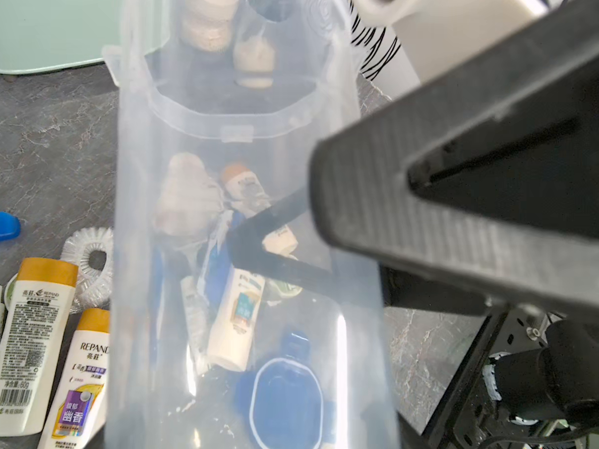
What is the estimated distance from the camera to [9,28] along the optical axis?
11.42 inches

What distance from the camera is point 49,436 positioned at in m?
0.21

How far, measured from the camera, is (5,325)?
220 millimetres

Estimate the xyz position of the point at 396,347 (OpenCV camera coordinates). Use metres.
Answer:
(0.105, 0.129, 0.388)

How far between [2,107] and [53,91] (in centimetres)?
5.5

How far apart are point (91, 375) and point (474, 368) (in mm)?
403

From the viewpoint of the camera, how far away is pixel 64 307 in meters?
0.24

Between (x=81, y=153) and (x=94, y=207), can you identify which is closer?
(x=94, y=207)

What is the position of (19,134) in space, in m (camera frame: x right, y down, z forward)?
(-0.297, -0.090, 0.314)

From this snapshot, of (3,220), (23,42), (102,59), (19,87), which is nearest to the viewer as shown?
(3,220)

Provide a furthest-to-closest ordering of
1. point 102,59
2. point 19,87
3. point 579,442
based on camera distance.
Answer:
1. point 579,442
2. point 102,59
3. point 19,87

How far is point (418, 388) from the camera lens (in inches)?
14.80

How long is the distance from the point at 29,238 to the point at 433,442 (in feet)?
1.13

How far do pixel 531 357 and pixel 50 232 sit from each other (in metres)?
0.49

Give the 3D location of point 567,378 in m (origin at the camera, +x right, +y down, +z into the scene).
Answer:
(0.230, 0.126, 0.324)

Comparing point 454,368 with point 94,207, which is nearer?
point 94,207

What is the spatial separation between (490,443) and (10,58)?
0.62 m

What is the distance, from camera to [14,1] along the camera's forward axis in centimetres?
27.8

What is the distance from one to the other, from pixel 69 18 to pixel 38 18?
29mm

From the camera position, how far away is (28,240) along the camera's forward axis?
274mm

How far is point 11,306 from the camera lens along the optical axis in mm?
224

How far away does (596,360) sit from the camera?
308 mm

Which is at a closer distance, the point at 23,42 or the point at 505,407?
the point at 23,42
